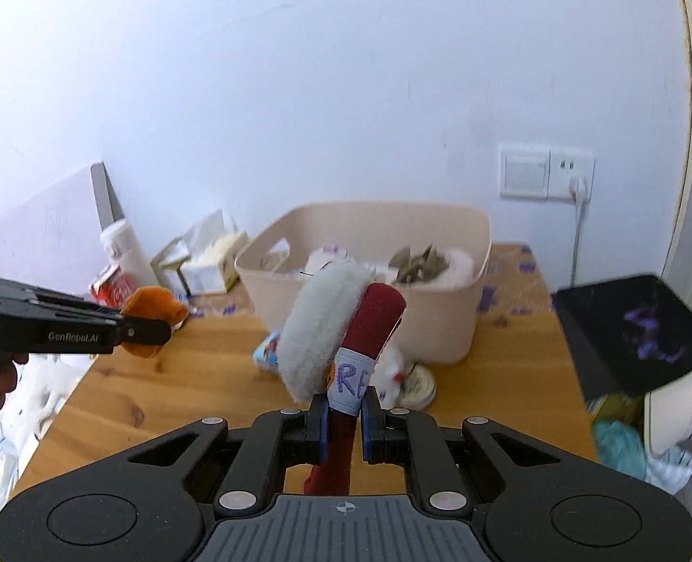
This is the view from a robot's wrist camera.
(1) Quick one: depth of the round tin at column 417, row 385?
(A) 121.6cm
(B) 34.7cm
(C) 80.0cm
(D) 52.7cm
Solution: B
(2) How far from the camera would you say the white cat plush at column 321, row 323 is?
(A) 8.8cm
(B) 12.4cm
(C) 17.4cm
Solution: B
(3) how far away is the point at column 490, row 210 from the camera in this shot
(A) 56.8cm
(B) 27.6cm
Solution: A
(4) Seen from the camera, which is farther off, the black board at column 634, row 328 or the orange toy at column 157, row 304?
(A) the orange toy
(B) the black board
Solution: B
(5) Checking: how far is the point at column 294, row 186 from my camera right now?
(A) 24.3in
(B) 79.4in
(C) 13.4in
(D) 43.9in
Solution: A
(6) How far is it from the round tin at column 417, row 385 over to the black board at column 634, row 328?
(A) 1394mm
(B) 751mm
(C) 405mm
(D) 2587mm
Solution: C
